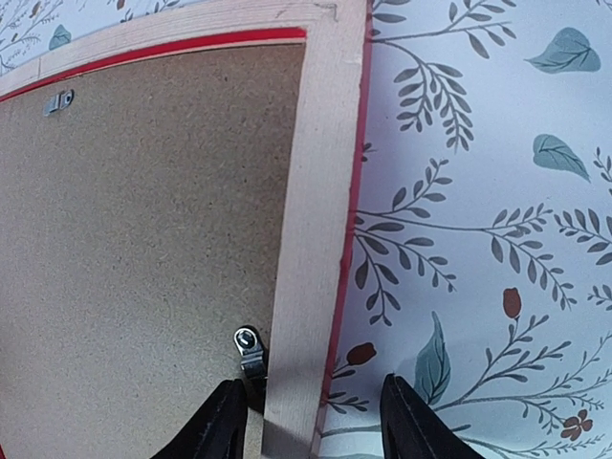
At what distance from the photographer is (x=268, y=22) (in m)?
0.086

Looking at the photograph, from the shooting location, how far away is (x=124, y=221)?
0.351ft

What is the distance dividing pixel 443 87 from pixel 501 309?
0.070 metres

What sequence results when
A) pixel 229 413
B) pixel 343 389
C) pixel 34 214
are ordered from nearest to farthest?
1. pixel 229 413
2. pixel 343 389
3. pixel 34 214

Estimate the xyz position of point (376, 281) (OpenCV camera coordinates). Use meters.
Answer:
(0.021, 0.016, 0.096)

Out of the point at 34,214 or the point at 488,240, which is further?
the point at 34,214

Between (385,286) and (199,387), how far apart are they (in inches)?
2.86

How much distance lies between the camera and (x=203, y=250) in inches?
3.96

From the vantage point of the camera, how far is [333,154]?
0.270 feet

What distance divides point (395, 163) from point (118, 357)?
0.125 m

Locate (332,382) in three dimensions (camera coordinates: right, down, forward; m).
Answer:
(0.008, 0.051, 0.100)

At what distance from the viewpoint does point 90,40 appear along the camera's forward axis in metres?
0.106

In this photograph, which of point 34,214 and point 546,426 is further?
point 34,214

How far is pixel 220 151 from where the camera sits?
0.097 meters

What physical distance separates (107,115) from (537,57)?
0.521ft

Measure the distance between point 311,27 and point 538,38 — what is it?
0.077 meters

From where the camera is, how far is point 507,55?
0.082 metres

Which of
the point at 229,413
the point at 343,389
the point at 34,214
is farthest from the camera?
the point at 34,214

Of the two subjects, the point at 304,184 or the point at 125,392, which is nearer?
the point at 304,184

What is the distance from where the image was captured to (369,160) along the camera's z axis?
9.5cm

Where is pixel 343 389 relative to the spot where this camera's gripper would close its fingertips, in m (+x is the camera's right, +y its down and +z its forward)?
(0.011, 0.001, 0.006)

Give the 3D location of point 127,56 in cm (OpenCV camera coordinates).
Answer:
(-7.1, -6.7, 10.2)

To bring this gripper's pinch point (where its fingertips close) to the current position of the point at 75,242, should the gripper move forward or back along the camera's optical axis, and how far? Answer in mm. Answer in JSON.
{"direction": "forward", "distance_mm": 19}

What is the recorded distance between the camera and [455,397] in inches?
3.52

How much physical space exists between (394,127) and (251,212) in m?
0.050

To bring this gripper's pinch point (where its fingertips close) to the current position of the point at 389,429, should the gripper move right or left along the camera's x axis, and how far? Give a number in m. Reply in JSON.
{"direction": "right", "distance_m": 0.023}

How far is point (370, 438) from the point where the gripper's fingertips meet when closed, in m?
0.030
